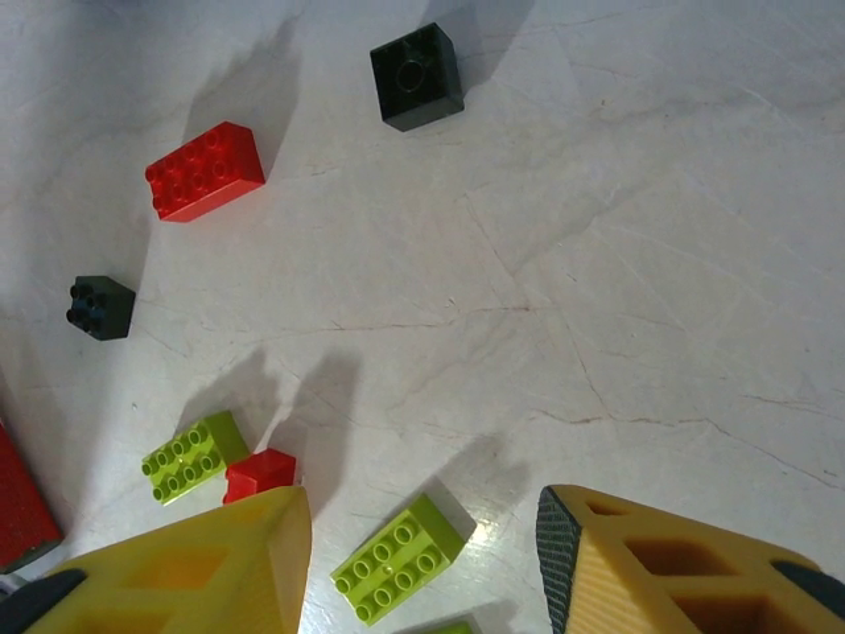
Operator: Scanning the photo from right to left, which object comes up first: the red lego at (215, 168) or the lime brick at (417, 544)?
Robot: the lime brick
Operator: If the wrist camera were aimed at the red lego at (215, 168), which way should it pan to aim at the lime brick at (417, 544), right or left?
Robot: right
